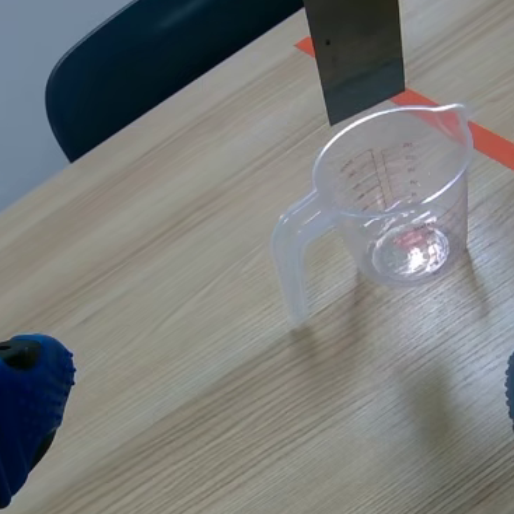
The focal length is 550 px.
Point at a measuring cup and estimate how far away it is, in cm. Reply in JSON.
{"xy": [390, 175], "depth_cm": 37.2}
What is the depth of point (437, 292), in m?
0.36
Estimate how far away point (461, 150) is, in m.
0.32
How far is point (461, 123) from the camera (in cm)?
31.4
